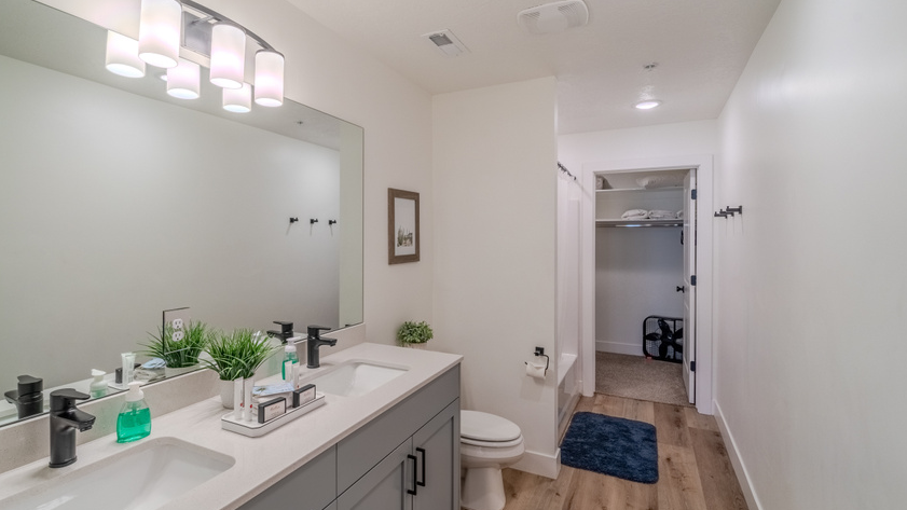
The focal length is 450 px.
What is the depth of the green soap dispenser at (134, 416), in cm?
119.3
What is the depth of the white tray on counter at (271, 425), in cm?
123.9
